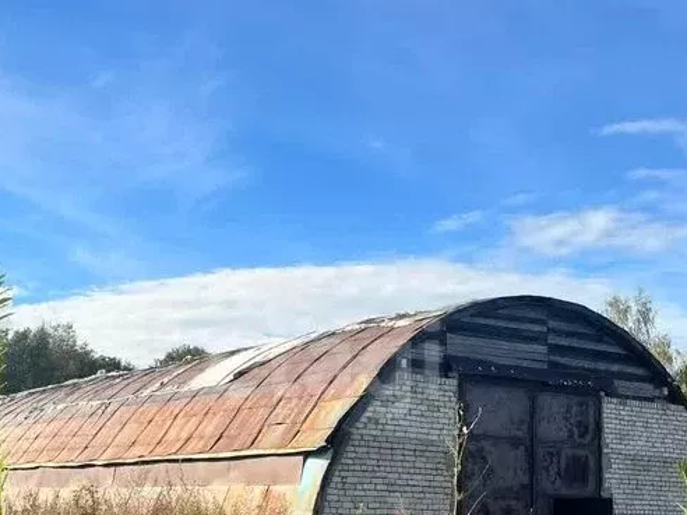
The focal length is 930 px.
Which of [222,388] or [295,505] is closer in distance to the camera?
[295,505]

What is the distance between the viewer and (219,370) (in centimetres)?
1680

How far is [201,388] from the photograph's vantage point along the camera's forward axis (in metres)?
16.0

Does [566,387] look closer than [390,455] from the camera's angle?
No

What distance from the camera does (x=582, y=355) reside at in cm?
1525

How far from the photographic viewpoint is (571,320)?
1531 cm

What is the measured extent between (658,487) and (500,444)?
3.53 meters

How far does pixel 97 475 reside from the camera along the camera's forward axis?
15875 millimetres

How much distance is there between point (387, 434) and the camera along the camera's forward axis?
40.1 ft

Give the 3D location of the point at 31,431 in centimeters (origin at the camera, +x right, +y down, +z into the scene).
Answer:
(-701, 393, 2038)

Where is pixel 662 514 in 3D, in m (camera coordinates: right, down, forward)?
(5.42, 4.37, 15.44)

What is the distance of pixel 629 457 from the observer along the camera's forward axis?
15258 millimetres

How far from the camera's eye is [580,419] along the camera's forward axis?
48.9 ft

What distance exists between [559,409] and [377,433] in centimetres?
393

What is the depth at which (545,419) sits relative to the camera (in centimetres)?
1447

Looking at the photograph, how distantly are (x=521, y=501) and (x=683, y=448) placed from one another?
13.4 feet

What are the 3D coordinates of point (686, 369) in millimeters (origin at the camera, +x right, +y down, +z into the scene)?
(14265, 4708, 38572)

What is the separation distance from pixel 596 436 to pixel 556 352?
155cm

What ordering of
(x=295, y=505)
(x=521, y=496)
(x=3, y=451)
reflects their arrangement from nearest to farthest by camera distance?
(x=295, y=505) < (x=521, y=496) < (x=3, y=451)

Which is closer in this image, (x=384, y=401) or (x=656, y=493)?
(x=384, y=401)

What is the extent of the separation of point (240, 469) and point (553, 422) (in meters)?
5.15

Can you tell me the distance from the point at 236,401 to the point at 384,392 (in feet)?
9.93

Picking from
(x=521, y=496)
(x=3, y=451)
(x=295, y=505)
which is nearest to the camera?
(x=295, y=505)
